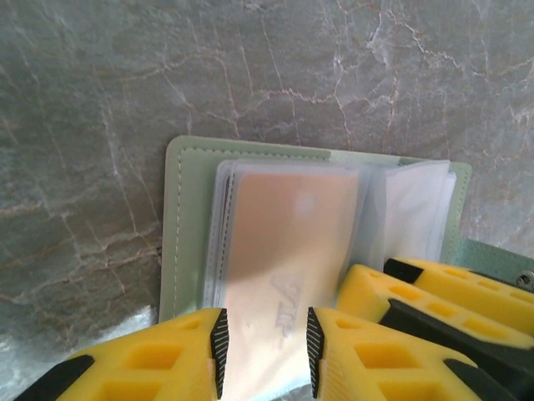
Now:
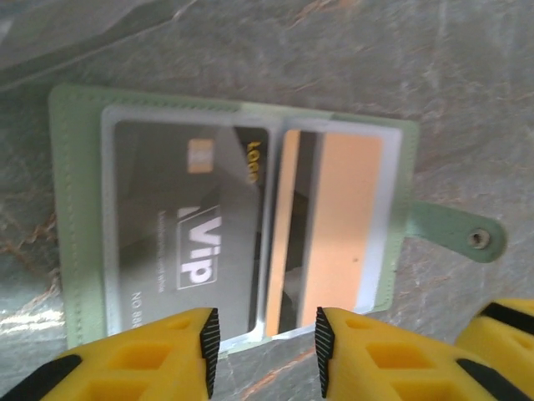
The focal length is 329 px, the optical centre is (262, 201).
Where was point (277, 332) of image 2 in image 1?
out of view
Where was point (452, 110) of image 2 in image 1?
[412, 93]
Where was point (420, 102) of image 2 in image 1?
[365, 84]
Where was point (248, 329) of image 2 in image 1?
out of view
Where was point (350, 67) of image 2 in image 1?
[242, 35]
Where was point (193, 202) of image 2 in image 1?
out of view
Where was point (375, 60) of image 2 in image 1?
[285, 24]
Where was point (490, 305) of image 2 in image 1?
moved
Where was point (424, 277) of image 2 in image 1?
hidden
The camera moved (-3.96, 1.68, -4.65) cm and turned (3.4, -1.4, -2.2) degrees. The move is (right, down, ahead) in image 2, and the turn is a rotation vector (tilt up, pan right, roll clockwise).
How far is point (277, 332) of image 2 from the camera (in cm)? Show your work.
In image 1: out of view, so can't triangulate
Estimated depth ≈ 14.2 cm
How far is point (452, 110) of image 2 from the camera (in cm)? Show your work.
In image 1: (412, 93)
Lens distortion: small
Corrected for the turn = (412, 93) rotated by (-3.4, 1.4, 2.2) degrees = (423, 119)
Disparity in x = 423 − 452 = -29 px
Pixels from centre = 423 − 262 = 161 px
Depth = (focal length × move right − pixels from centre × move ahead) / disparity = (329 × (-3.96) − 161 × (-4.65)) / (-29) = (-1302.84 − (-748.65)) / (-29) = -554.19 / (-29) = 19.1 cm
